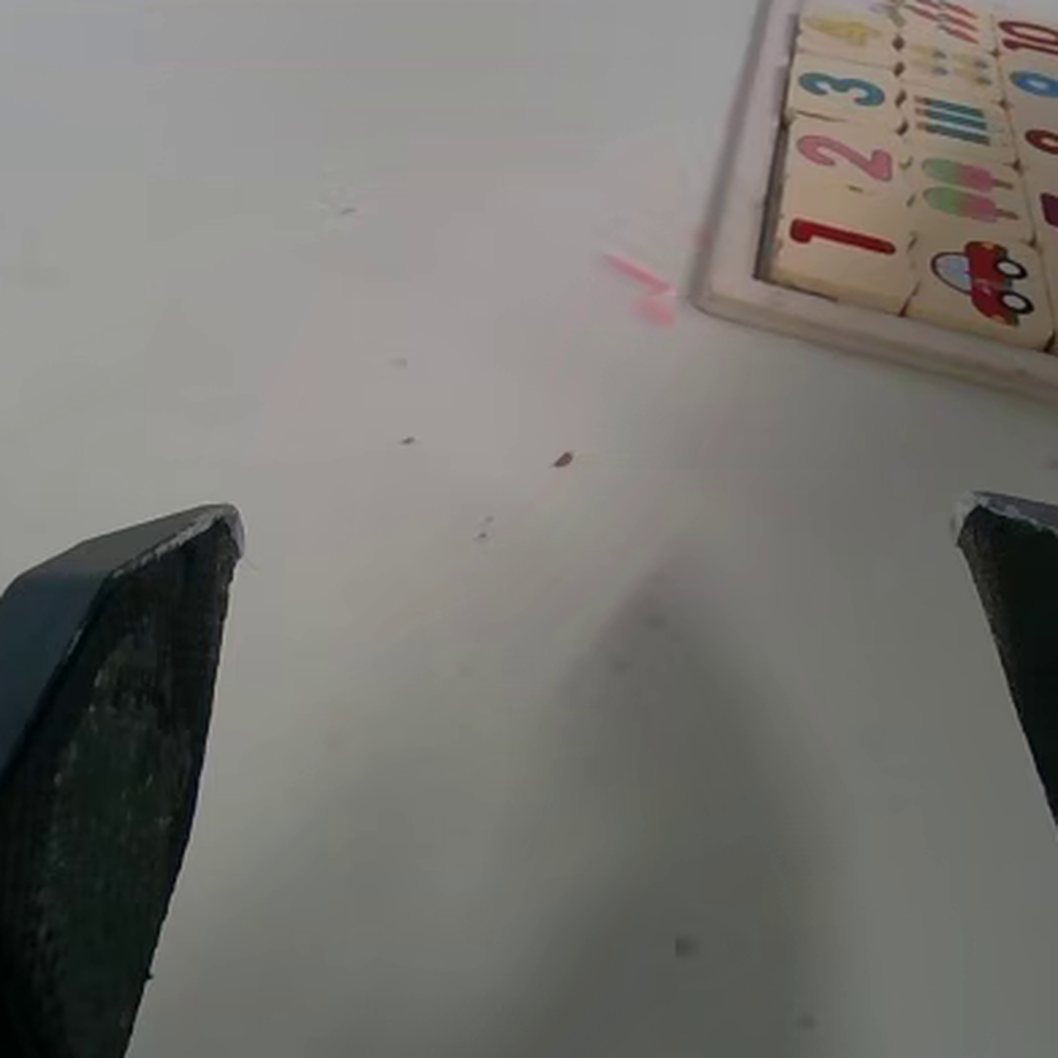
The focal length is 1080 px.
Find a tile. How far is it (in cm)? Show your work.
Pixel: (980, 288)
Edge pixels: (914, 272), (1044, 299)
Size in the image = sqrt((1044 - 914)^2 + (299 - 272)^2) = 133 px
Actual size: about 2.6 cm
Depth = focal length * actual size / size in the image = 1080 * 2.6 / 133 = 21.1 cm
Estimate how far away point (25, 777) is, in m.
0.059
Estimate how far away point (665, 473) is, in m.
0.164
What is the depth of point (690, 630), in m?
0.141
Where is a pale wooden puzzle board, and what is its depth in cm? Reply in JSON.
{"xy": [752, 207], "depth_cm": 22.5}
